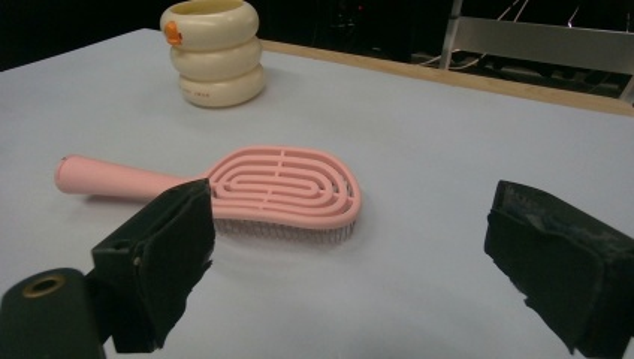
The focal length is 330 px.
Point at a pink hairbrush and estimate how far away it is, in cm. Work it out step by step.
Pixel: (284, 189)
Endpoints: (55, 175), (359, 197)
Size in the image = sqrt((359 - 55)^2 + (197 - 175)^2) = 305 px
True size: about 22.0 cm
Depth = focal length * true size / size in the image = 330 * 22.0 / 305 = 23.8 cm
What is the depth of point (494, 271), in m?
0.200
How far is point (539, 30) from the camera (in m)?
1.347
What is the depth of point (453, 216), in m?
0.236
